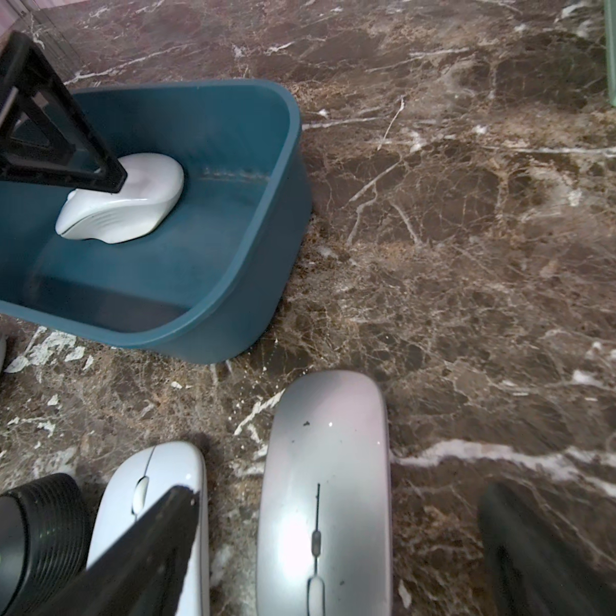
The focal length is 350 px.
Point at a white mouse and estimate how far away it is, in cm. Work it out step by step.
Position in the image: (105, 216)
Edges: (72, 238), (179, 164)
Size in the image = √((179 − 72)² + (238 − 164)²) = 130 px
True size ≈ 10.1 cm
Depth = focal length × true size ÷ size in the image = 350 × 10.1 ÷ 130 = 27.2 cm
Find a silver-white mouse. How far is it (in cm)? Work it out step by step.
Position in the image: (324, 522)
Edges: (262, 493), (389, 493)
Size in the image = 389 − 262 = 127 px
True size ≈ 5.6 cm
Depth = focal length × true size ÷ size in the image = 350 × 5.6 ÷ 127 = 15.4 cm
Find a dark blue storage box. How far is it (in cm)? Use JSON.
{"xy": [180, 291], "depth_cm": 24.0}
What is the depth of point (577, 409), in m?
0.157
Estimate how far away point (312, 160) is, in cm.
26.6
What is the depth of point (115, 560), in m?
0.067
